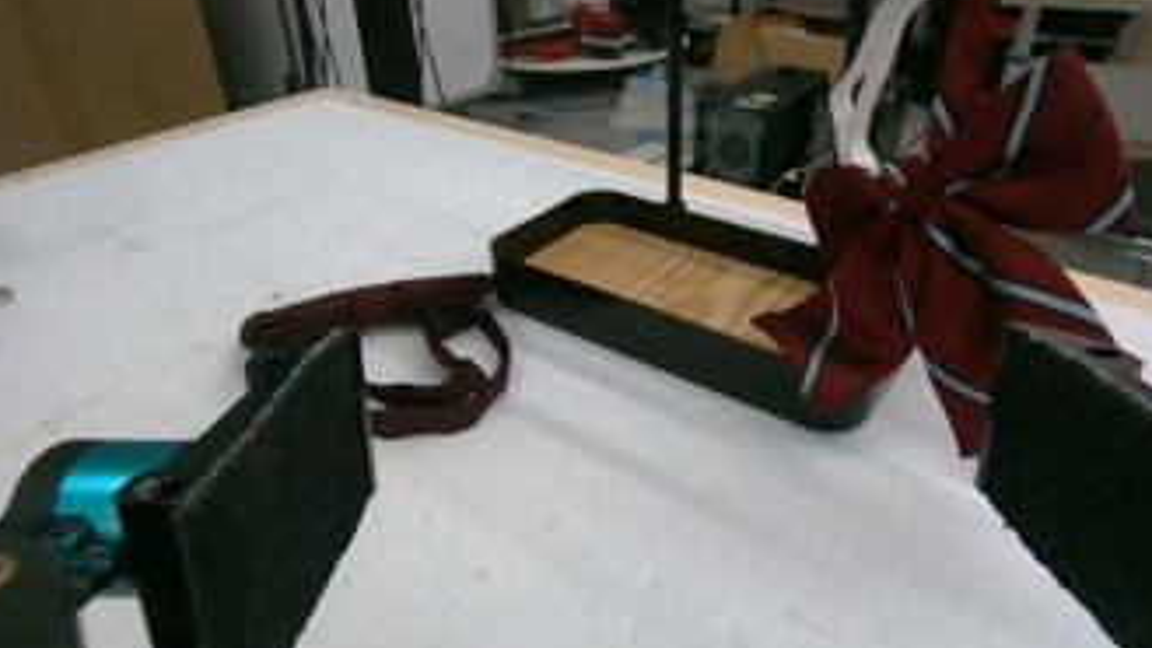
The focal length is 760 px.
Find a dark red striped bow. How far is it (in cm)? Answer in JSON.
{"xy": [936, 274], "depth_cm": 25.6}
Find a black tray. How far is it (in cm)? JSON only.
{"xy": [695, 352], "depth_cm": 32.1}
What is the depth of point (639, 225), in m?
0.433
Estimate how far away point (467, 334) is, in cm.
36.8
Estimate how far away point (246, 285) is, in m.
0.415
